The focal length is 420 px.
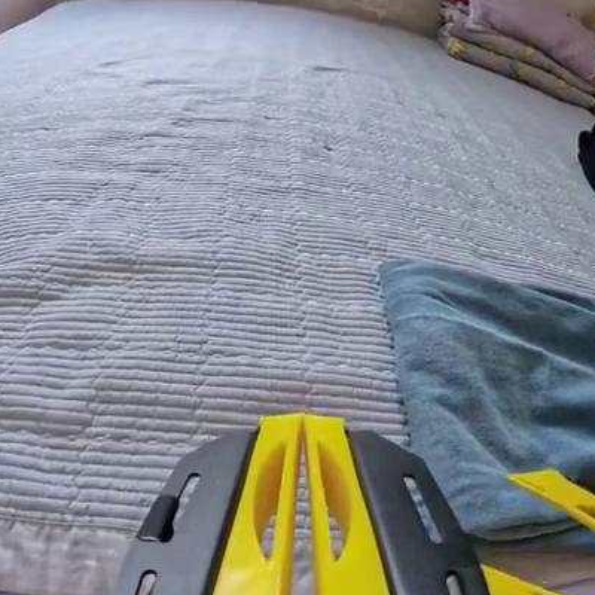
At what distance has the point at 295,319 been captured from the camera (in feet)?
1.082

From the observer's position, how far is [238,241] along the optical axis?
1.275 feet

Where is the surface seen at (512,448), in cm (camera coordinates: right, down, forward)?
(15.4, 10.0, 25.9)

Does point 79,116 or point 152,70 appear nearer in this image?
point 79,116

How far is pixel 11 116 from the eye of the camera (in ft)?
1.926

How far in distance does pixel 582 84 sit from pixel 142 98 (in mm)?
1659

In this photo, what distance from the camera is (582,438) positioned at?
0.280m

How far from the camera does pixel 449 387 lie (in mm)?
274

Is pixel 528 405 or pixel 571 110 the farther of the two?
pixel 571 110

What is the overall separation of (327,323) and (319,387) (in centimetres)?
6.5

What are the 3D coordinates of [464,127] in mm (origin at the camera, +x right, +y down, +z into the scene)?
(336, -368, 818)

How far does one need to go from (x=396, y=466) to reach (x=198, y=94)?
73.9 centimetres

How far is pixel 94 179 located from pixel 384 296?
35.1 cm

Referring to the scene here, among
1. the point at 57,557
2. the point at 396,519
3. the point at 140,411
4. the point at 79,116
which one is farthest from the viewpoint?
the point at 79,116

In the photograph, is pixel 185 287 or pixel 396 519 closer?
pixel 396 519

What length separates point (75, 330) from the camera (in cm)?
29.3

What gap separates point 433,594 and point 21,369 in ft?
0.987

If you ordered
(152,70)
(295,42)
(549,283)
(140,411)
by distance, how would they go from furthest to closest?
(295,42) > (152,70) > (549,283) > (140,411)

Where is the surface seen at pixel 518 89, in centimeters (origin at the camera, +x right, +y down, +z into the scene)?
(76.3, -78.8, 133.1)

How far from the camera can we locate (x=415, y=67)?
1.142 metres

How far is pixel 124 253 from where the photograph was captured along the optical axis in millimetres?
357

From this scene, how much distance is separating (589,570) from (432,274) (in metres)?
0.271

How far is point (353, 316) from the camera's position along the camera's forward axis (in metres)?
0.344
